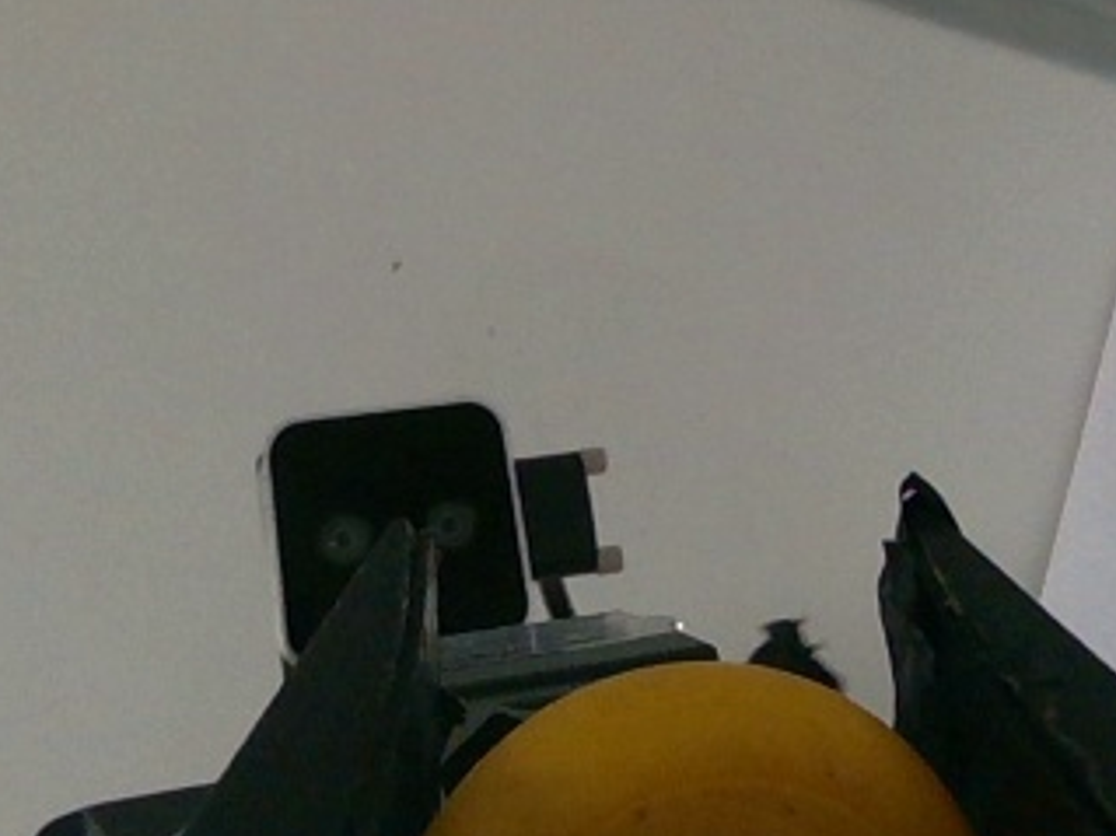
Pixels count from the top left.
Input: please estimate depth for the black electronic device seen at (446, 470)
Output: 24.6 centimetres
